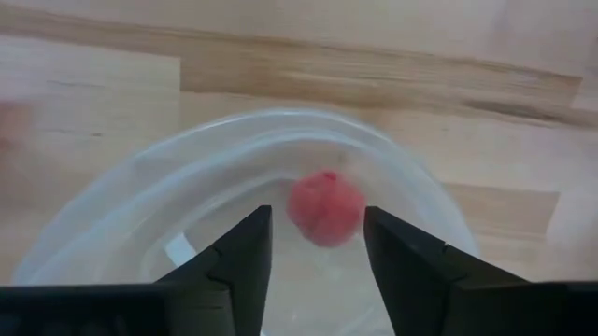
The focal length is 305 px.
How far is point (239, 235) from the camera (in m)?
0.080
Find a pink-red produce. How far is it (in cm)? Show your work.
Location: (325, 208)
Opposite edges: (303, 177), (351, 237)
Span in the image = sqrt((351 - 303)^2 + (237 - 177)^2) = 77 px
Real span ≈ 3.7 cm
Depth = focal length * real span / span in the image = 305 * 3.7 / 77 = 14.7 cm
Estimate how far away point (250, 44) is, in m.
0.125
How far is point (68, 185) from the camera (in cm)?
13.4
